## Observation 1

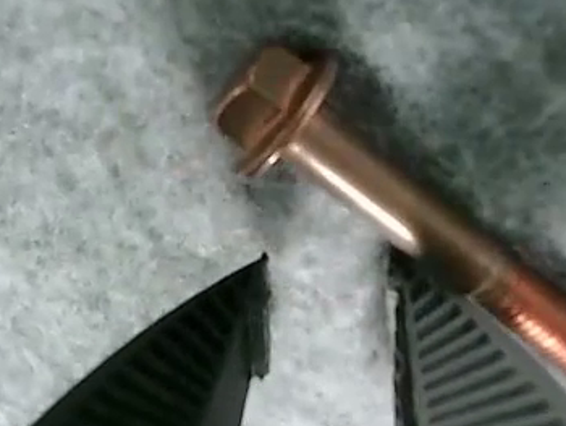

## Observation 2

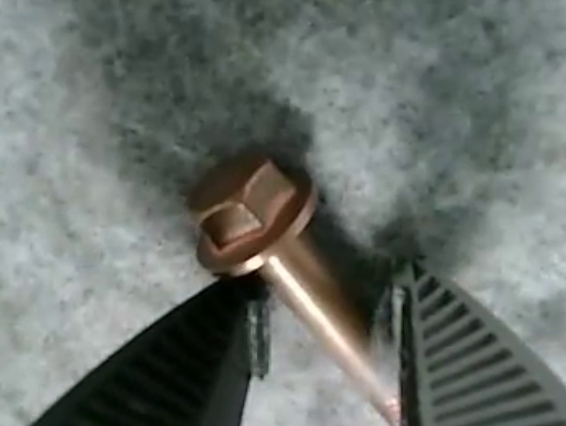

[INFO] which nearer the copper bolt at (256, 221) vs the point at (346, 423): copper bolt at (256, 221)
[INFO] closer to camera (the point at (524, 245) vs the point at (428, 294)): point at (428, 294)
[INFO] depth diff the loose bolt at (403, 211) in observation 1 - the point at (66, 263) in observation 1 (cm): -4
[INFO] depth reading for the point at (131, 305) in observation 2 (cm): 15
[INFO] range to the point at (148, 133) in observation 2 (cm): 14
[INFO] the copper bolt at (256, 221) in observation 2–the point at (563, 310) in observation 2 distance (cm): 7
